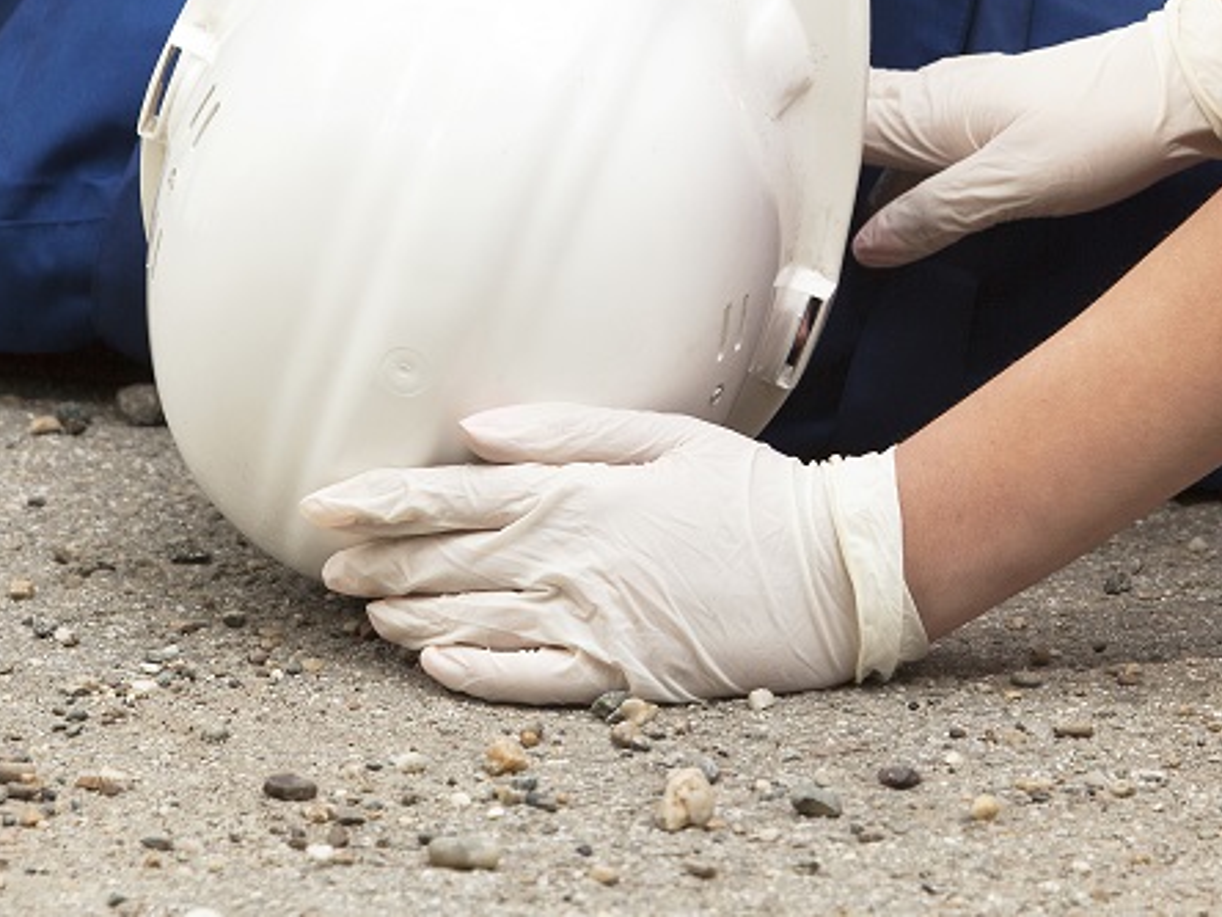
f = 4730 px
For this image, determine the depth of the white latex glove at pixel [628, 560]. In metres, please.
1.4 m

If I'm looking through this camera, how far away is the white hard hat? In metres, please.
1.3 m

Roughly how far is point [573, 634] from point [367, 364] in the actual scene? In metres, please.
0.1 m

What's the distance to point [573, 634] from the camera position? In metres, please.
1.4 m

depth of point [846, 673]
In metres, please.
1.4 m

